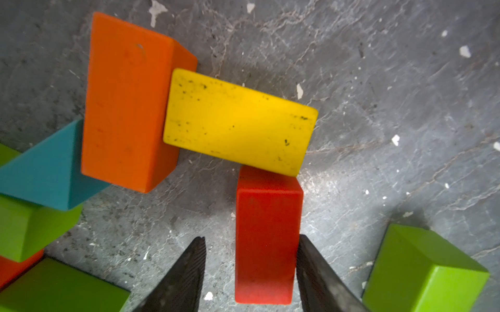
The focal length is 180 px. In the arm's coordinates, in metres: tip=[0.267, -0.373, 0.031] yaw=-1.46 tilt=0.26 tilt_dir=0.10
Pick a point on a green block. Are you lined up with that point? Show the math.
Green block: at (424, 277)
Where the gripper would land: (249, 248)
Gap right in the picture: about 0.088 m
Gap up in the picture: about -0.010 m
Picture right, in the arm's axes = (cos(yaw), sin(yaw)) = (cos(-1.46), sin(-1.46)) = (0.111, -0.994)
Picture up, in the arm's axes = (-sin(yaw), cos(yaw)) = (0.994, 0.111)
Move = gap right * picture right + gap up * picture up = 0.088 * (0.111, -0.994) + (-0.010) * (0.994, 0.111) = (0.000, -0.089) m
Target = tip + move = (0.267, -0.373) + (0.000, -0.089) = (0.267, -0.462) m
Length of the move = sqrt(0.000^2 + (-0.089)^2) = 0.089 m
Lined up (within 0.02 m)? 0.089 >= 0.02, so no
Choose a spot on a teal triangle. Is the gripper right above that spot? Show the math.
Teal triangle: at (42, 178)
Where the gripper would land: (249, 248)
Gap right in the picture: about -0.087 m
Gap up in the picture: about 0.044 m
Picture right, in the arm's axes = (cos(yaw), sin(yaw)) = (cos(-1.46), sin(-1.46)) = (0.111, -0.994)
Picture up, in the arm's axes = (-sin(yaw), cos(yaw)) = (0.994, 0.111)
Move = gap right * picture right + gap up * picture up = -0.087 * (0.111, -0.994) + 0.044 * (0.994, 0.111) = (0.034, 0.091) m
Target = tip + move = (0.267, -0.373) + (0.034, 0.091) = (0.301, -0.282) m
Length of the move = sqrt(0.034^2 + 0.091^2) = 0.097 m
Lined up (within 0.02 m)? 0.097 >= 0.02, so no
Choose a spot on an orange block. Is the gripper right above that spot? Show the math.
Orange block: at (127, 157)
Where the gripper would land: (249, 248)
Gap right in the picture: about -0.050 m
Gap up in the picture: about 0.052 m
Picture right, in the arm's axes = (cos(yaw), sin(yaw)) = (cos(-1.46), sin(-1.46)) = (0.111, -0.994)
Picture up, in the arm's axes = (-sin(yaw), cos(yaw)) = (0.994, 0.111)
Move = gap right * picture right + gap up * picture up = -0.050 * (0.111, -0.994) + 0.052 * (0.994, 0.111) = (0.046, 0.055) m
Target = tip + move = (0.267, -0.373) + (0.046, 0.055) = (0.313, -0.318) m
Length of the move = sqrt(0.046^2 + 0.055^2) = 0.072 m
Lined up (within 0.02 m)? 0.072 >= 0.02, so no
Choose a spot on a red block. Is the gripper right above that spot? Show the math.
Red block: at (269, 194)
Where the gripper would land: (249, 248)
Gap right in the picture: about 0.009 m
Gap up in the picture: about 0.036 m
Picture right, in the arm's axes = (cos(yaw), sin(yaw)) = (cos(-1.46), sin(-1.46)) = (0.111, -0.994)
Picture up, in the arm's axes = (-sin(yaw), cos(yaw)) = (0.994, 0.111)
Move = gap right * picture right + gap up * picture up = 0.009 * (0.111, -0.994) + 0.036 * (0.994, 0.111) = (0.037, -0.005) m
Target = tip + move = (0.267, -0.373) + (0.037, -0.005) = (0.304, -0.378) m
Length of the move = sqrt(0.037^2 + (-0.005)^2) = 0.037 m
Lined up (within 0.02 m)? 0.037 >= 0.02, so no
